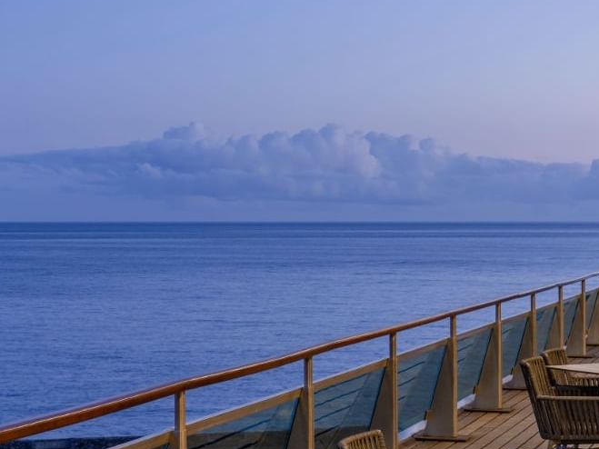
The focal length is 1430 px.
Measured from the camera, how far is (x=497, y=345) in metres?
12.3

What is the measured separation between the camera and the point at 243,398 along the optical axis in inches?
1644

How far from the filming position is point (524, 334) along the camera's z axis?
13324 mm

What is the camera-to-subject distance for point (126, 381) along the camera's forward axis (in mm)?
42619

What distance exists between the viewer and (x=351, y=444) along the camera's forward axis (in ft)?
16.8

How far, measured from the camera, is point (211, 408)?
3871 cm

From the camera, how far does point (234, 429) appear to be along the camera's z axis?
6509mm

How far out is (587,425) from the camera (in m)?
7.73

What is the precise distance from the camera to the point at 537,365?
854 centimetres
